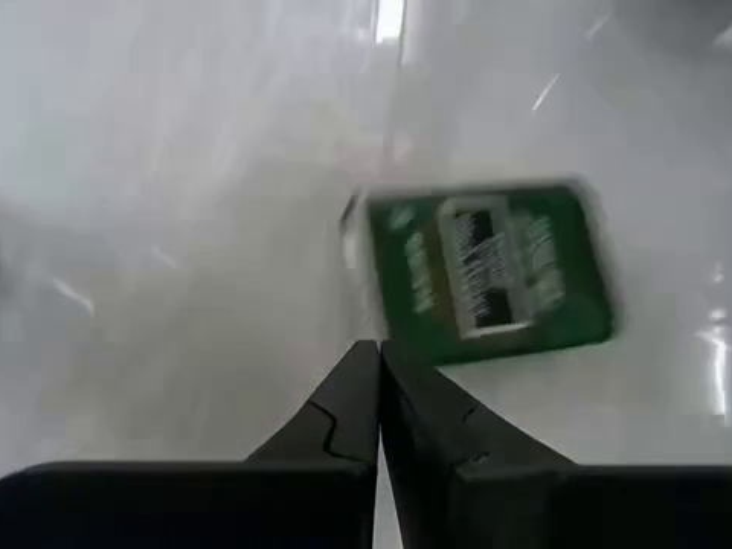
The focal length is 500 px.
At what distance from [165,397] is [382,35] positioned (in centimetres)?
16.7

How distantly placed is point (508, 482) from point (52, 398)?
0.154 meters

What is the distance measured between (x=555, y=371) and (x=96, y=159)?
0.185m

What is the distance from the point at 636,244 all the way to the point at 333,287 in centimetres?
12.8

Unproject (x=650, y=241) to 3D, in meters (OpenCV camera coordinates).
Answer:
(0.118, -0.014, 0.211)

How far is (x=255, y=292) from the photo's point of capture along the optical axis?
0.565ft

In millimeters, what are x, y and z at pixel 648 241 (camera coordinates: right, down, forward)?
(117, -14, 211)

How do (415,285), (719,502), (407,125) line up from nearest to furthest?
(719,502), (415,285), (407,125)

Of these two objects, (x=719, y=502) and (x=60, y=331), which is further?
(x=60, y=331)

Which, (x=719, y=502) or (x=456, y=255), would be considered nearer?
(x=719, y=502)

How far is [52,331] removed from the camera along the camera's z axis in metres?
0.155

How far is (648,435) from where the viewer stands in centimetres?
18.9

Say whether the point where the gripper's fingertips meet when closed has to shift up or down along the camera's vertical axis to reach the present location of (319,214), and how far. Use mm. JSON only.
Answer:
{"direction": "up", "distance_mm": 43}

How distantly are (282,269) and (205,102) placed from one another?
72 millimetres

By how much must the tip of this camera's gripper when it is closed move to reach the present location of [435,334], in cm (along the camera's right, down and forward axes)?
(1.7, -0.2, 4.0)

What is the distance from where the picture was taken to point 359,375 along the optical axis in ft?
0.276

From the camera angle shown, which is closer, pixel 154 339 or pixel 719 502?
pixel 719 502

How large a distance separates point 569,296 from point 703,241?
9.5 centimetres

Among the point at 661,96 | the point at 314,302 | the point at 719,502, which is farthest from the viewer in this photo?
the point at 661,96

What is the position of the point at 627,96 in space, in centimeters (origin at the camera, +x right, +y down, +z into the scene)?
(11.7, -8.0, 22.8)

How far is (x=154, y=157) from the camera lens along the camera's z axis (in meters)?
0.176

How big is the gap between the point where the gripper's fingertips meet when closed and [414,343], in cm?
4.0

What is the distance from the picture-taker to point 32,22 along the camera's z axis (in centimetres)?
17.9

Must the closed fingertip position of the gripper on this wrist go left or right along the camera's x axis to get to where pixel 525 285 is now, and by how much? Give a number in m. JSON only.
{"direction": "right", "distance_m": 0.047}

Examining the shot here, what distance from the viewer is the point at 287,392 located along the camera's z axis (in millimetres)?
166

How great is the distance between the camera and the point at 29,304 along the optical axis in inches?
6.11

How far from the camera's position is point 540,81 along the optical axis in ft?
0.725
